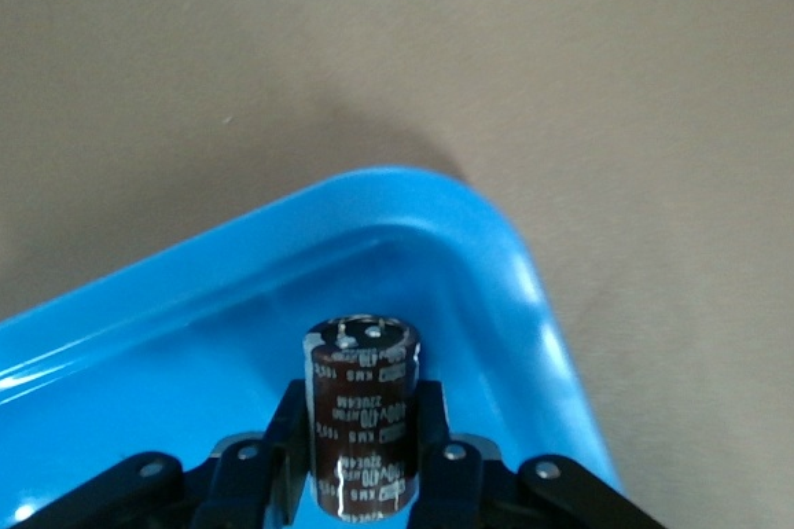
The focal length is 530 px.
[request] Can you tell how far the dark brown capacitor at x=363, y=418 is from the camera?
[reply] 12.8 cm.
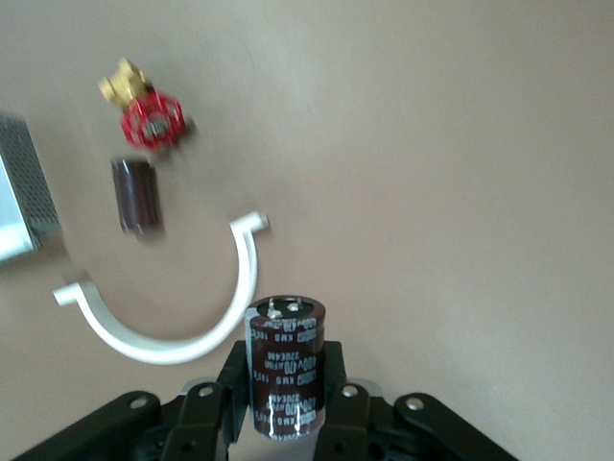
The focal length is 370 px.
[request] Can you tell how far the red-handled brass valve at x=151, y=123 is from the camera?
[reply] 29.4 cm.
